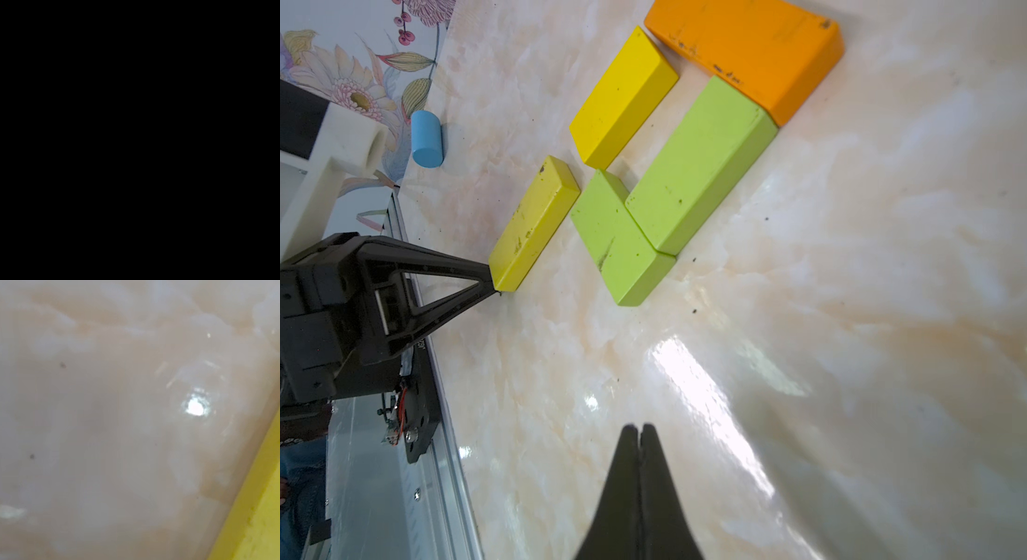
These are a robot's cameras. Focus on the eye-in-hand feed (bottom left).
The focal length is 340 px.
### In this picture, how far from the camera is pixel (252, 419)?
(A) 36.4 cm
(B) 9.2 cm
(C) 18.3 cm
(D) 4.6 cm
B

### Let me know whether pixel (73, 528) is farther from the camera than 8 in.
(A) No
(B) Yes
A

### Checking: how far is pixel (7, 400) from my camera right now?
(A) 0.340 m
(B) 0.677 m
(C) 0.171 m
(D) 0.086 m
D

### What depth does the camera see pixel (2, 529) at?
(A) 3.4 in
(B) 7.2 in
A

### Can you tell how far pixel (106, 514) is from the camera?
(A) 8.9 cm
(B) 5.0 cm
A

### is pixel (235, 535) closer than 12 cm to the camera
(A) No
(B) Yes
B

